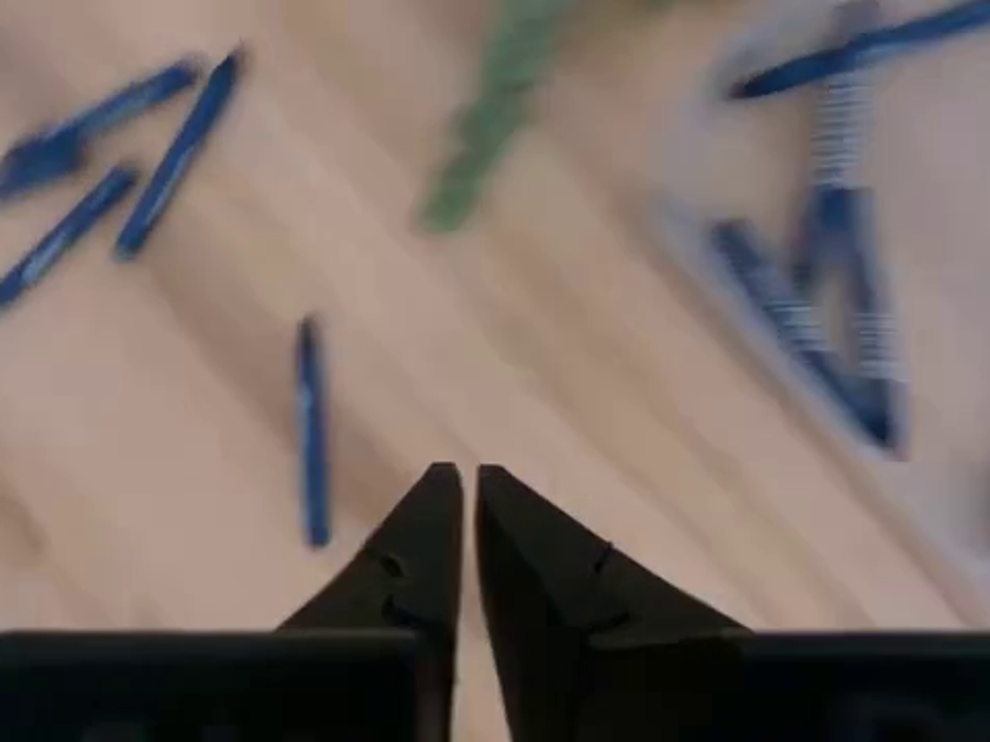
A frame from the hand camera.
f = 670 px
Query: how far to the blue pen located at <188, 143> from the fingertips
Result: About 19.3 centimetres.
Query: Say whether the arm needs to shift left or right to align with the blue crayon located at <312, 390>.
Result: Left.
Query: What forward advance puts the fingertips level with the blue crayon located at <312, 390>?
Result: About 13.7 centimetres.
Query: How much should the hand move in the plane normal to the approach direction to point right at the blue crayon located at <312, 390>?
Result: 4.7 centimetres left / 3.8 centimetres down.
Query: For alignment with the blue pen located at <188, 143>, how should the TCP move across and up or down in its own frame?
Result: 9.1 centimetres left / 4.9 centimetres up.
